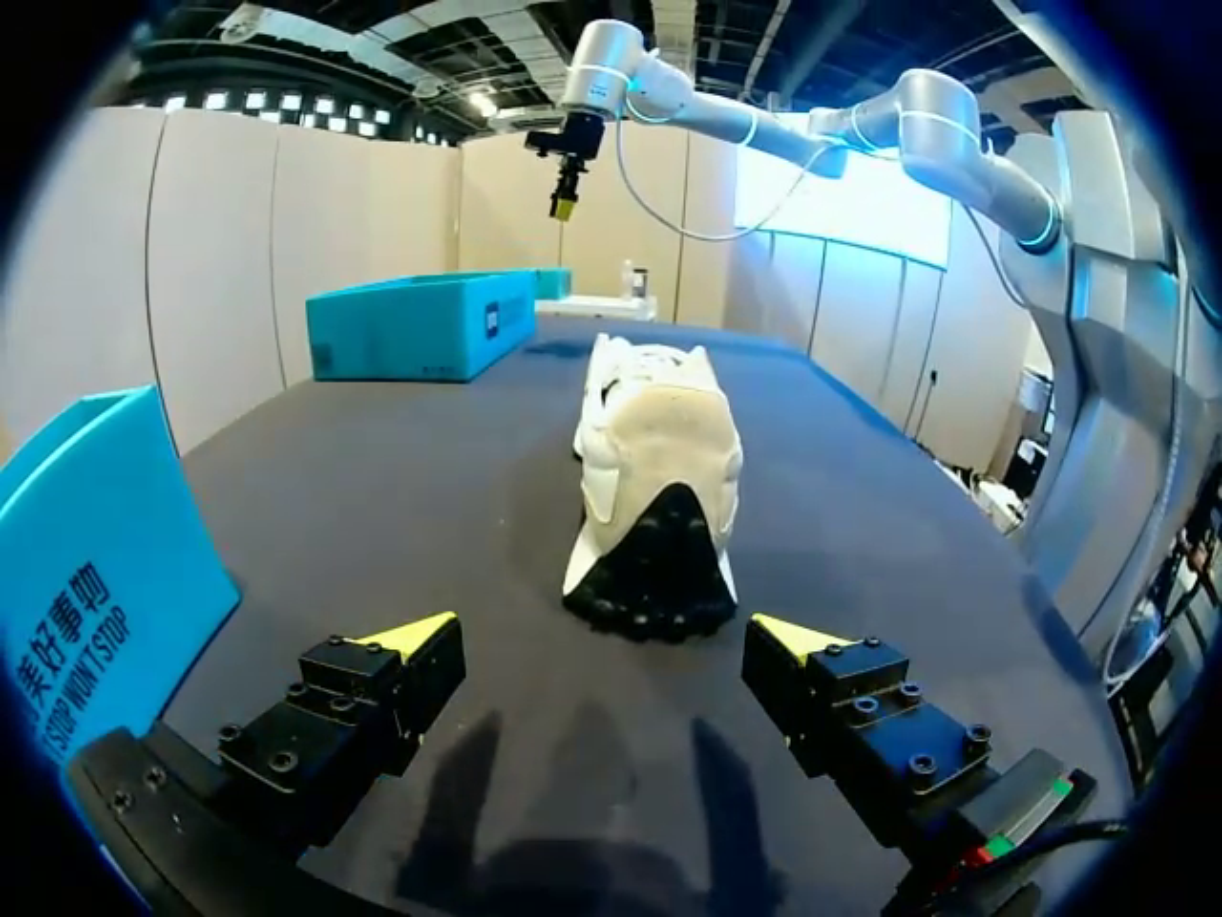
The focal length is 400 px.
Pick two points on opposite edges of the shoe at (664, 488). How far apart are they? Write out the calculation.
Actual span ~ 7.1 cm
Edge pixels: (582, 483), (738, 494)
Span in the image = sqrt((738 - 582)**2 + (494 - 483)**2) = 156 px
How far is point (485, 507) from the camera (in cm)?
28.0
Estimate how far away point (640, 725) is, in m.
0.147
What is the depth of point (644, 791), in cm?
11.9
